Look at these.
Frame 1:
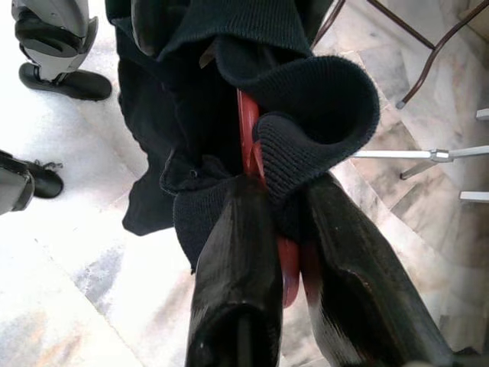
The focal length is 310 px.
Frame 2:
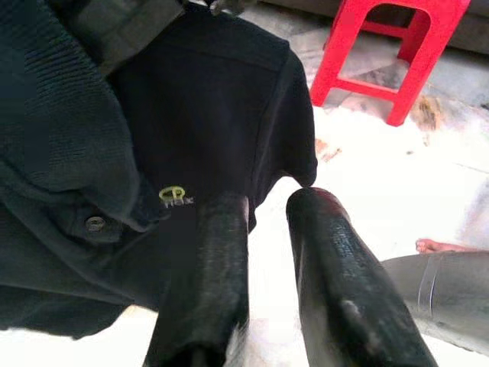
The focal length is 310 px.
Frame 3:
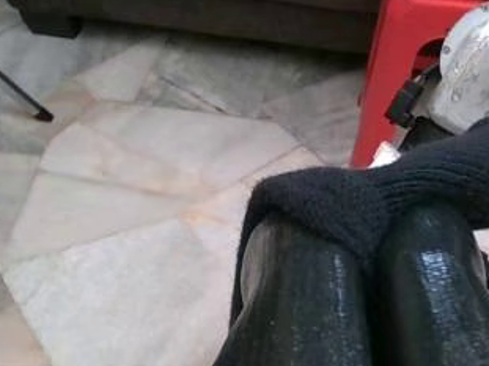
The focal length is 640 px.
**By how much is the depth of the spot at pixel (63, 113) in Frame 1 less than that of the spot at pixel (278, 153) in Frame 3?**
643 mm.

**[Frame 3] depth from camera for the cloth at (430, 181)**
85 mm.

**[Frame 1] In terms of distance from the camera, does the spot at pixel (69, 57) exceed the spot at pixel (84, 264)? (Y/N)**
N.

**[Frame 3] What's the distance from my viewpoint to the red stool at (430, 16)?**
924 mm.

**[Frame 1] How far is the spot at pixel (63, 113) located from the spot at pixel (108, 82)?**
123 mm.

